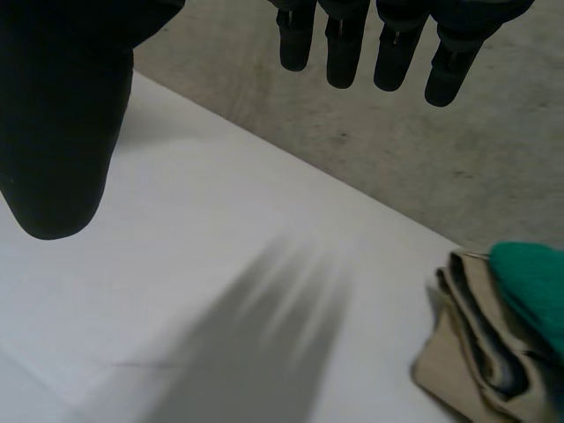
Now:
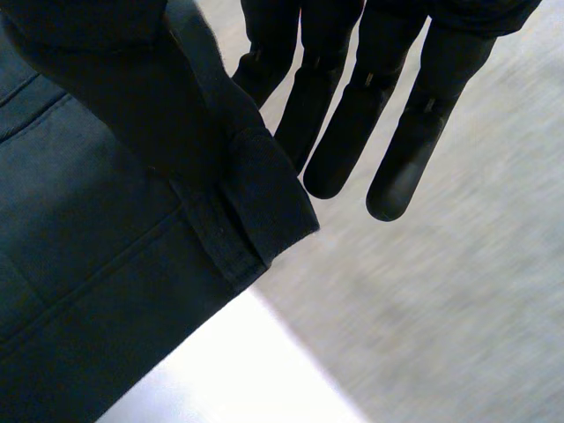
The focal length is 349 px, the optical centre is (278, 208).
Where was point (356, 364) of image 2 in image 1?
[445, 198]
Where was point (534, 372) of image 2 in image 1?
out of view
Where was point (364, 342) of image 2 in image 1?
[448, 175]
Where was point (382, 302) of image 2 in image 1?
[455, 132]
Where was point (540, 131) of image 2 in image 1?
out of view
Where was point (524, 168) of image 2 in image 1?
out of view
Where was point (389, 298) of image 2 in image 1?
[462, 124]
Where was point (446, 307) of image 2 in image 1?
[523, 111]
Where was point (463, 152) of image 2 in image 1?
out of view
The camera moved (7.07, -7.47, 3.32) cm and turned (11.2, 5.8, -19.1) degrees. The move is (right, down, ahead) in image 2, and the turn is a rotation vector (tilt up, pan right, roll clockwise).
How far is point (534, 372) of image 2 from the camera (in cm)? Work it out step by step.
In image 1: out of view, so can't triangulate
Depth ~ 50.8 cm
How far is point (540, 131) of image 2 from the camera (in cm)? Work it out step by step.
In image 1: out of view, so can't triangulate
Depth ~ 49.0 cm
